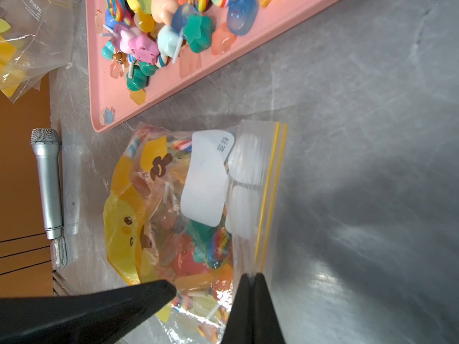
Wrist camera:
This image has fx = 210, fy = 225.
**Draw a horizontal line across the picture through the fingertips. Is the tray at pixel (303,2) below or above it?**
above

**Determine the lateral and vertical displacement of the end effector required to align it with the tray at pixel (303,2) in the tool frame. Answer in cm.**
right 2.6 cm / up 11.2 cm

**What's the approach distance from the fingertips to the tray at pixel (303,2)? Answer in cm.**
7.6 cm

